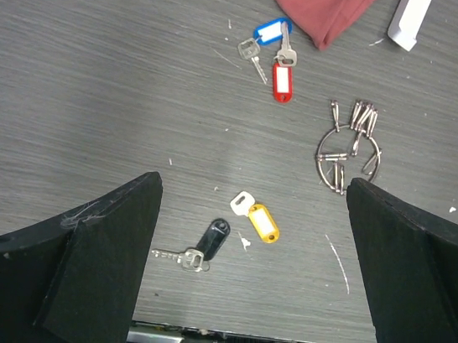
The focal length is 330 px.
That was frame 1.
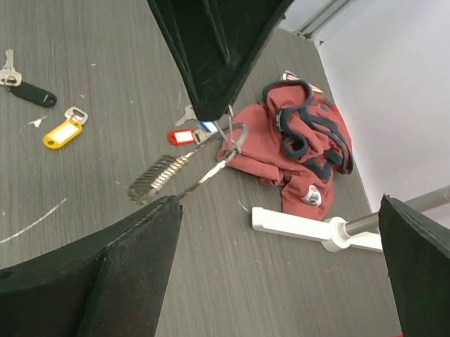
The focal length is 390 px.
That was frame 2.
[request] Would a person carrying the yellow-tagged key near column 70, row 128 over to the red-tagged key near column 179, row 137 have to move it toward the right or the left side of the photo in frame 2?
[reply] Right
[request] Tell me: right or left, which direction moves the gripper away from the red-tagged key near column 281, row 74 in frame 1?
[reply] Left
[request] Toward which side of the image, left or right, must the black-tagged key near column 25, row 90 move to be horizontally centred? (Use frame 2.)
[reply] Right
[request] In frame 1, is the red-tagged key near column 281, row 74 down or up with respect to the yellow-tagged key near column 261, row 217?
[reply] Up
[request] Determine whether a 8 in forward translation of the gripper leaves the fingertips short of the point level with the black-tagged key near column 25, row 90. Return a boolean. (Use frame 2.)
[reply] True
